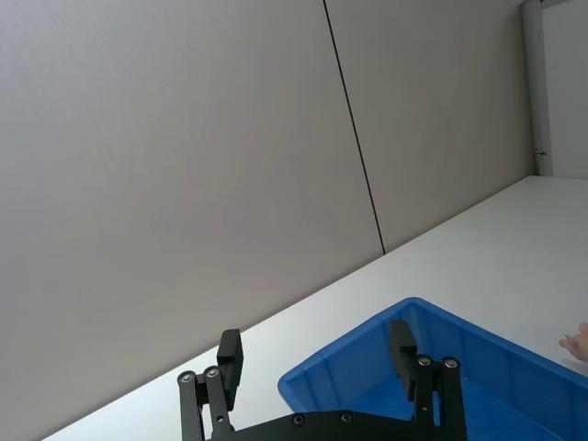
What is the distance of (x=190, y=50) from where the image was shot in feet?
1.529

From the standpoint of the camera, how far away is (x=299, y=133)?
1.798 feet

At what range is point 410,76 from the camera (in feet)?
2.020

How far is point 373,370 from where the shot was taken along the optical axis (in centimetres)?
37.1

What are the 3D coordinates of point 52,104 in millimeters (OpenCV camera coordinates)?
(-279, -127, 412)

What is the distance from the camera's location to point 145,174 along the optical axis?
46.5 cm

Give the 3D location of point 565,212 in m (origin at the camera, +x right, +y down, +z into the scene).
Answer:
(0.461, -0.004, 0.613)

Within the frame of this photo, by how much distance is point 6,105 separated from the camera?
1.294 feet

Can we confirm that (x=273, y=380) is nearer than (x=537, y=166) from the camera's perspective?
Yes

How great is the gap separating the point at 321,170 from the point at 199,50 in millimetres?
242

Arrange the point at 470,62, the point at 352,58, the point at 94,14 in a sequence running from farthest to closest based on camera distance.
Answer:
the point at 470,62, the point at 352,58, the point at 94,14

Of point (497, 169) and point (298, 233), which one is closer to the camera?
point (298, 233)

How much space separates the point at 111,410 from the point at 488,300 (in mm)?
499

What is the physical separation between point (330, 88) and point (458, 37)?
0.928 feet

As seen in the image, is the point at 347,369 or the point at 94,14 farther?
the point at 94,14

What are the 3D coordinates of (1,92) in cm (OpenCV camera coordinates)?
(-32.1, -13.4, 39.1)

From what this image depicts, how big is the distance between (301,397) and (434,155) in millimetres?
503

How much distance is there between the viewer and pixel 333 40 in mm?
547

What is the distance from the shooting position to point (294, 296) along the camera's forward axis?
0.586 metres

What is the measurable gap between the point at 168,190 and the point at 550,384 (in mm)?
446

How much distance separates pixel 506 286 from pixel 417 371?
398 millimetres

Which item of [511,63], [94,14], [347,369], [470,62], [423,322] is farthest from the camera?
[511,63]

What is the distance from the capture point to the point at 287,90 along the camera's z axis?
0.529m
